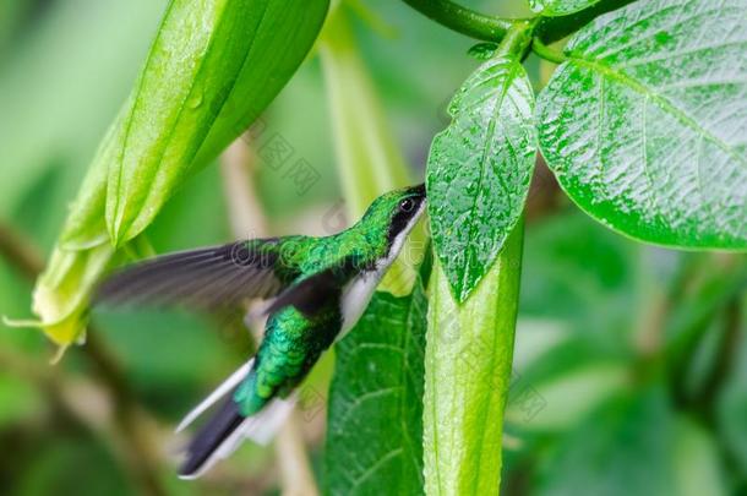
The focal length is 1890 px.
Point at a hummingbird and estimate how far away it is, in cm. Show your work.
Pixel: (290, 309)
Edges: (178, 426), (423, 186)
Span in the image = sqrt((423 - 178)**2 + (426 - 186)**2) = 343 px
Real span ~ 8.5 cm
Distance from the camera = focal length * real span / span in the image = 1890 * 8.5 / 343 = 46.8 cm
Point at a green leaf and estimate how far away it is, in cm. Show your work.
Pixel: (480, 170)
Edges: (458, 300), (505, 55)
Span in the image = sqrt((505 - 458)**2 + (300 - 55)**2) = 249 px
Real span ~ 5.7 cm
Distance from the camera = focal length * real span / span in the image = 1890 * 5.7 / 249 = 43.3 cm
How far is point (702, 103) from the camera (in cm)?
41.6
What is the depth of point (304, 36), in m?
0.46
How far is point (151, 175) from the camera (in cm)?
44.4
